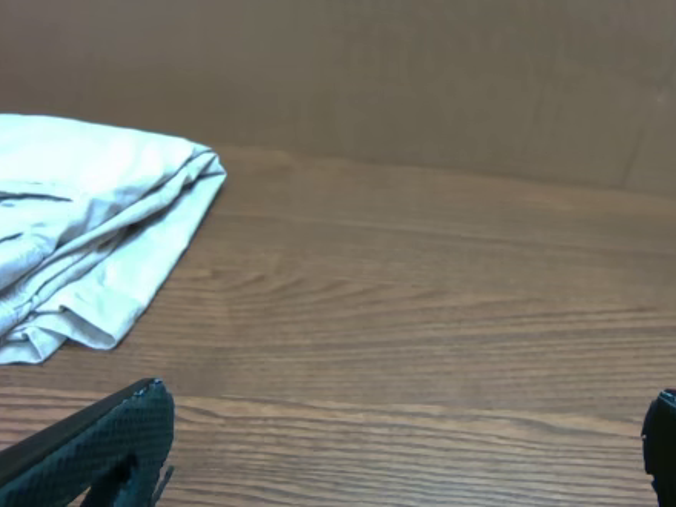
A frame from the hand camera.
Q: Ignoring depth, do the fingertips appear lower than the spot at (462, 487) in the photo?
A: No.
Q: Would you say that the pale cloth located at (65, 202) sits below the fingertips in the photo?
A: No.
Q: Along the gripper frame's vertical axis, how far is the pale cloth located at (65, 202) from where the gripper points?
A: 63 millimetres down.
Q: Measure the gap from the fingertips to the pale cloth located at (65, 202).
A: 358 millimetres.
